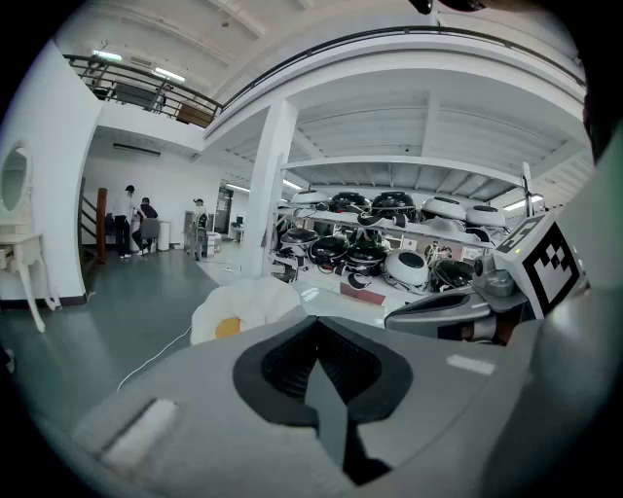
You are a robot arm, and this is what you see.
In camera coordinates, the seat seen at <247, 303> has a depth of 1.12 metres.
In camera coordinates, the surface at <263, 302> has a depth of 1.13 metres.
In camera coordinates, the surface at <379, 299> has a depth of 1.55 metres.
In camera coordinates, the surface at <328, 117> has a depth of 1.60 metres.
In camera coordinates, the surface at <296, 201> has a depth of 1.20 metres.
In camera coordinates, the surface at <181, 217> has a depth of 3.07 metres.
